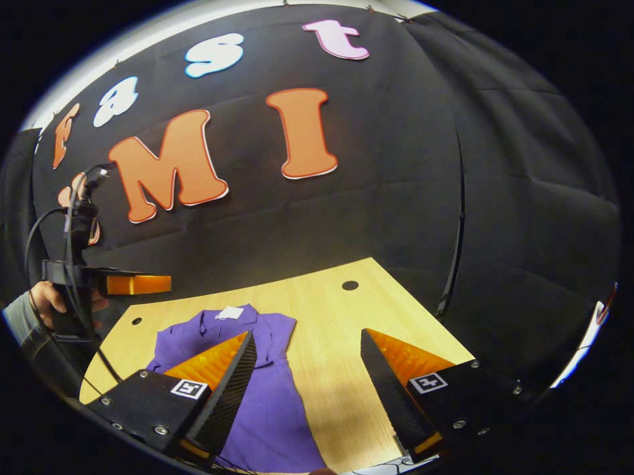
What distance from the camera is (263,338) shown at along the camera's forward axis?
0.45 m

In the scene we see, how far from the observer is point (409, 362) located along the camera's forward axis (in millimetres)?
92

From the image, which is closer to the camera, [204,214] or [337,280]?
[204,214]

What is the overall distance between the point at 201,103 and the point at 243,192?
0.33m

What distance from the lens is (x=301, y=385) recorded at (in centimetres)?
30.4

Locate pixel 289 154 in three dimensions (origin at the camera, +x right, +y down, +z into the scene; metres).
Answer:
(-0.072, -0.256, 0.536)

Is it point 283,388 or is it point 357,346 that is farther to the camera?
point 357,346

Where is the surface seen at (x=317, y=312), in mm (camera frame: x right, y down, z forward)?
(4, 227, 540)

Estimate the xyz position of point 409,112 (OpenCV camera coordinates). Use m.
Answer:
(0.302, -0.450, 0.523)

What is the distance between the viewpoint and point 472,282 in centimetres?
70.1

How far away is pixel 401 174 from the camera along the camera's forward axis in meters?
0.63

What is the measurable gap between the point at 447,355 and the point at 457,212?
613 millimetres

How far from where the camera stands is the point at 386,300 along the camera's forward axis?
540mm

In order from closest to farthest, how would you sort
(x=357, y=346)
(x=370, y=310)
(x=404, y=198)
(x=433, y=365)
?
(x=433, y=365)
(x=357, y=346)
(x=370, y=310)
(x=404, y=198)

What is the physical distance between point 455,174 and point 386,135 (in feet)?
1.03

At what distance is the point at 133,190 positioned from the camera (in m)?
0.45

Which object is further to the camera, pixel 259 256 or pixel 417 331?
pixel 259 256

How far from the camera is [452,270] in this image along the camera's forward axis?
77.6 cm

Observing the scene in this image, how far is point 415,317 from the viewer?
44.4cm

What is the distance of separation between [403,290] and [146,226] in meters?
0.82

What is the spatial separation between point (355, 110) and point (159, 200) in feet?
2.11

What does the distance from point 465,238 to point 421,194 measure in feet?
0.92

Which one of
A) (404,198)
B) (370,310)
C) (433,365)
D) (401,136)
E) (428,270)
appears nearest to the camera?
(433,365)
